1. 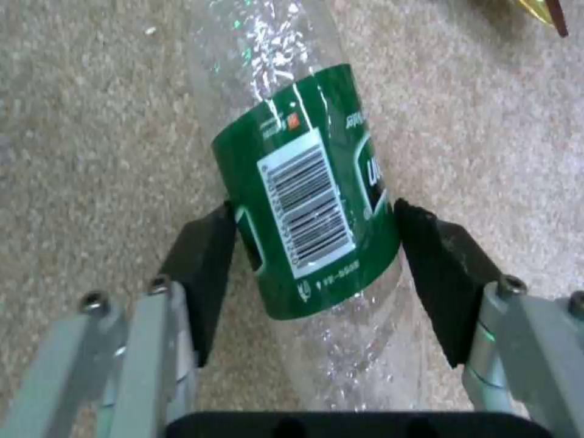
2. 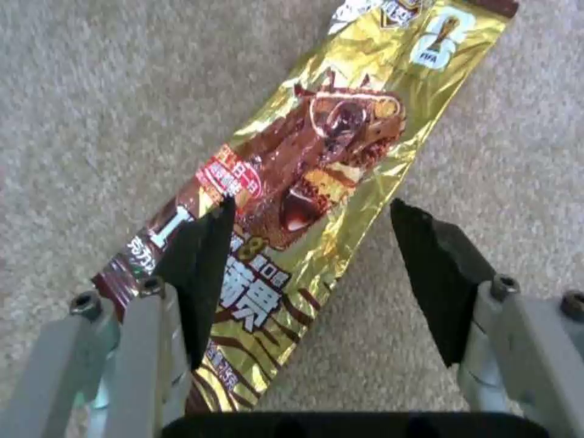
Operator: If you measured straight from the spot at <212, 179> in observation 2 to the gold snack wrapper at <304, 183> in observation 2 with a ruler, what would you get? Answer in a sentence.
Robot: The distance of the spot at <212, 179> in observation 2 from the gold snack wrapper at <304, 183> in observation 2 is about 0.041 meters.
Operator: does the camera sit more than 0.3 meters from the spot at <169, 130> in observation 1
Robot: no
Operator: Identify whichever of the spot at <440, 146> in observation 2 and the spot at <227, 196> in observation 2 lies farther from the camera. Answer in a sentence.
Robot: Of the spot at <440, 146> in observation 2 and the spot at <227, 196> in observation 2, the one with the larger depth is the spot at <440, 146> in observation 2.
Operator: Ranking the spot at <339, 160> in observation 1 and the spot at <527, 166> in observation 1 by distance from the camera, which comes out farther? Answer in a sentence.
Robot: When the spot at <339, 160> in observation 1 and the spot at <527, 166> in observation 1 are compared by camera distance, the farther is the spot at <527, 166> in observation 1.
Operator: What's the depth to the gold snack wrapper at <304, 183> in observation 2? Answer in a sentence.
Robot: The distance from the camera to the gold snack wrapper at <304, 183> in observation 2 is 0.129 meters.
